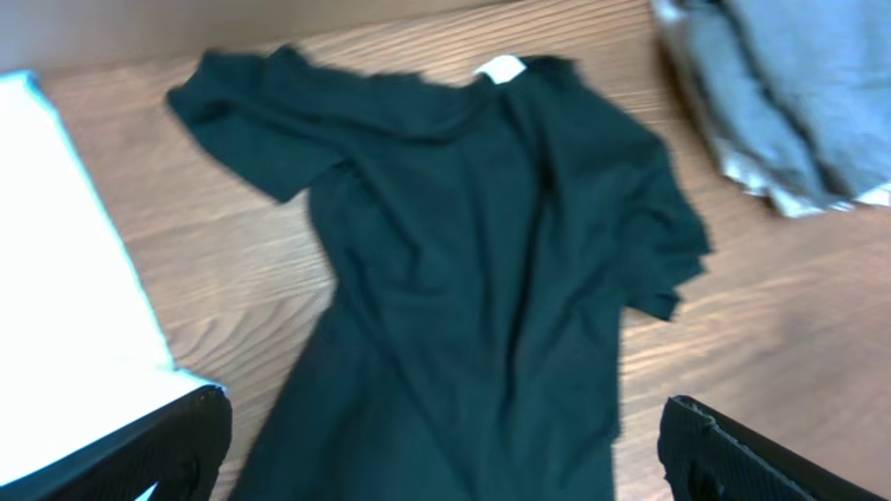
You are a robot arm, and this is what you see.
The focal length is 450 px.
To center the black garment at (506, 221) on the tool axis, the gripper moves 2.3 inches right and 3.9 inches down.
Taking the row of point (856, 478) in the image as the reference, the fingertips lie above it.
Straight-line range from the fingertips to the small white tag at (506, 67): 16.1 inches.
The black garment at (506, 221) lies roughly 14.5 inches from the fingertips.
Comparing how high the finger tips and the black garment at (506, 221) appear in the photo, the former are lower.
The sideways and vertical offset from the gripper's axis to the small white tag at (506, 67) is 2.2 inches right and 1.6 inches up.
